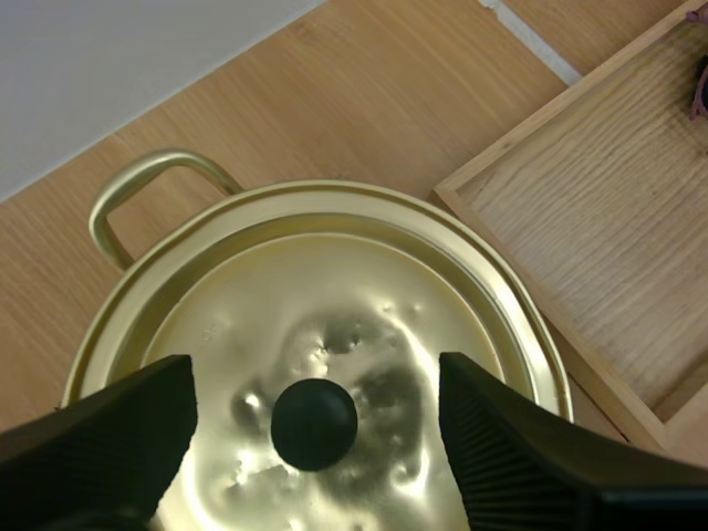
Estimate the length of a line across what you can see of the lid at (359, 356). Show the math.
Physical span ≈ 16.7 cm
Edge pixels: (77, 356), (558, 356)
Span in pixels = 558 − 77 = 481 px
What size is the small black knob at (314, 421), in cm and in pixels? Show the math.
Physical span ≈ 2.7 cm
Edge pixels: (314, 378), (314, 470)
Span in pixels = 470 − 378 = 92 px
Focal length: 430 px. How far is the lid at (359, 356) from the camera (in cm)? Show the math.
Depth = focal length × physical span ÷ span in pixels = 430 × 16.7 ÷ 481 = 14.9 cm
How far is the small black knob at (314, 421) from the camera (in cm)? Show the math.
Depth = focal length × physical span ÷ span in pixels = 430 × 2.7 ÷ 92 = 12.6 cm
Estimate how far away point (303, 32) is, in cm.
27.0
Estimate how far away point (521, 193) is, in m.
0.24
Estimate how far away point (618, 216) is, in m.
0.24
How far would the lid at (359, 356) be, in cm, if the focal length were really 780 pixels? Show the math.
Depth = focal length × physical span ÷ span in pixels = 780 × 16.7 ÷ 481 = 27.1 cm
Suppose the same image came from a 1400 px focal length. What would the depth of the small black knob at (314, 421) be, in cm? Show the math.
Depth = focal length × physical span ÷ span in pixels = 1400 × 2.7 ÷ 92 = 41.1 cm
